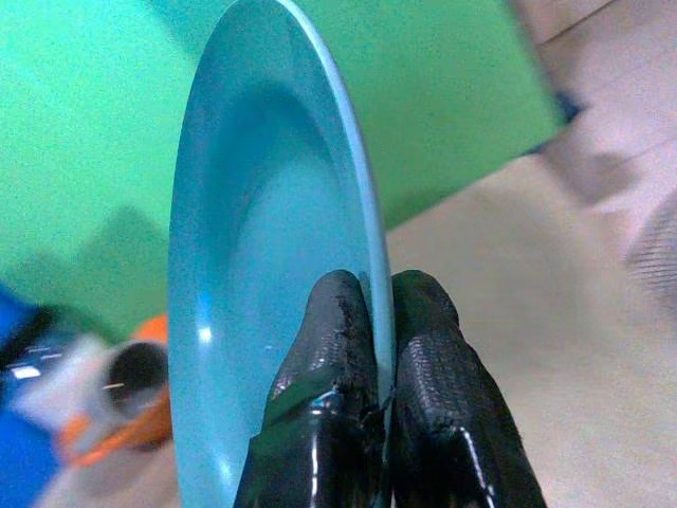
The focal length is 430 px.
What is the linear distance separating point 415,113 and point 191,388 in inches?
11.13

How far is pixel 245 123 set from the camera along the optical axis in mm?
168

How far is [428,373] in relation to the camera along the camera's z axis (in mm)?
62

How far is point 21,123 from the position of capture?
0.413 m

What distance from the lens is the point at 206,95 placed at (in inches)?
7.16

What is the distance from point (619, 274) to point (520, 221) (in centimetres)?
9.2

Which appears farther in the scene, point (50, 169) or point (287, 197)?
point (50, 169)

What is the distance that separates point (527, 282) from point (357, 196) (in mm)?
256

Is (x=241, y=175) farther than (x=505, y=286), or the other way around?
(x=505, y=286)

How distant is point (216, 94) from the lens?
17.6 cm

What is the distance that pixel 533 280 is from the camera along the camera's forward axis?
0.955 ft

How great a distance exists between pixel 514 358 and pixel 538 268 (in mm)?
72

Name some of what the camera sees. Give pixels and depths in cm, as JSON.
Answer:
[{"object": "plate", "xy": [266, 264], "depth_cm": 17.1}]

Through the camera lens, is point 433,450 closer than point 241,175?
Yes

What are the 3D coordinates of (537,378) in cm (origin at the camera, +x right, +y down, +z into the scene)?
(11.1, 7.2, 24.1)

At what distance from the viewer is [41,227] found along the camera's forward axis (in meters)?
0.482

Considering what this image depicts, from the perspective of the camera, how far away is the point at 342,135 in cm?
7.7

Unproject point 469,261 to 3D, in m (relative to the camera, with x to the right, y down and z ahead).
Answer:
(0.104, 0.010, 0.343)
